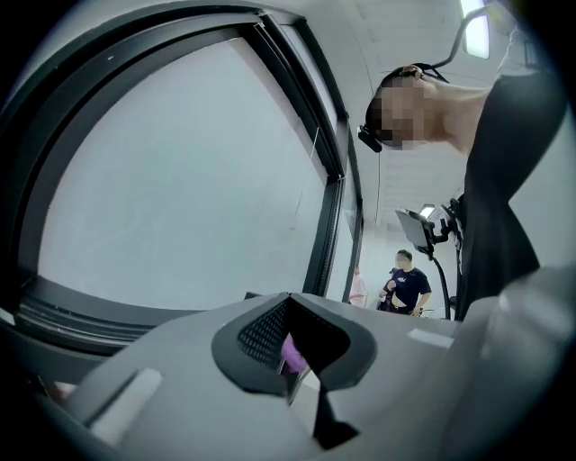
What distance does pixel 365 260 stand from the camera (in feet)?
9.97

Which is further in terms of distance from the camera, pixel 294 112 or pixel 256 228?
pixel 294 112

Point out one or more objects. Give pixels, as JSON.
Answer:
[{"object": "person", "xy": [408, 281]}]

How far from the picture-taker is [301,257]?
58.8 cm

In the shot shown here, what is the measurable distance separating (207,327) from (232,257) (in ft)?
0.84

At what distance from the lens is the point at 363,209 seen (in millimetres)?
2813

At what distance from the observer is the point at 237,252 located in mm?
307

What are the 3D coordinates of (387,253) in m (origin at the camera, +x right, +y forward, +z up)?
(2.448, 2.908, -0.593)

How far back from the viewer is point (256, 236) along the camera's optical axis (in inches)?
14.10

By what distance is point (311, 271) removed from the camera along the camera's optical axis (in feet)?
2.11

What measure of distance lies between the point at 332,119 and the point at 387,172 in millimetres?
1431

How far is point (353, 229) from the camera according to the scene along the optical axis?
7.336 ft

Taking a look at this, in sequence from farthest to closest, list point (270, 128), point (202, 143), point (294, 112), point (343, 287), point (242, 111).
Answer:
point (343, 287) → point (294, 112) → point (270, 128) → point (242, 111) → point (202, 143)

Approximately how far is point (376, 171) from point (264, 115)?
204.0cm

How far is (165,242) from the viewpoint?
0.18 meters

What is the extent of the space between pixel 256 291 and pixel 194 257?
0.689 feet

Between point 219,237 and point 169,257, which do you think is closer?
point 169,257

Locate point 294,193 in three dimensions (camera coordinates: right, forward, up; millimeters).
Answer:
(23, 495, 136)
